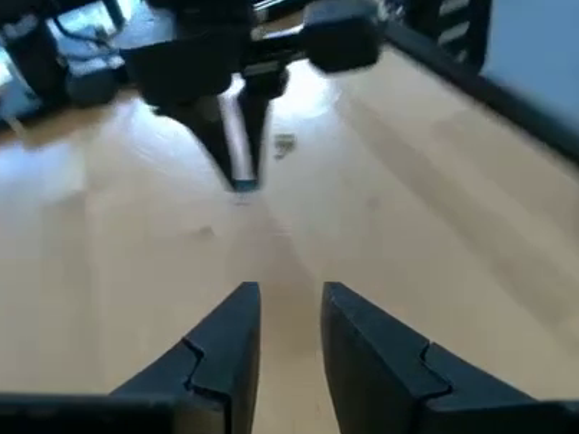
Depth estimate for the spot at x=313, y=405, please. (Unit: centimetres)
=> 24.2 centimetres.
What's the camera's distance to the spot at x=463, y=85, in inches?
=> 16.1 inches.
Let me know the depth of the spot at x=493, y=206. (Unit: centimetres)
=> 31.5 centimetres.
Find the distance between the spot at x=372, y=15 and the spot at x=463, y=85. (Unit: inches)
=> 7.3 inches.
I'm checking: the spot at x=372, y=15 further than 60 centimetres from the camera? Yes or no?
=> No.
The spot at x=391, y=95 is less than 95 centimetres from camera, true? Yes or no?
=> Yes.
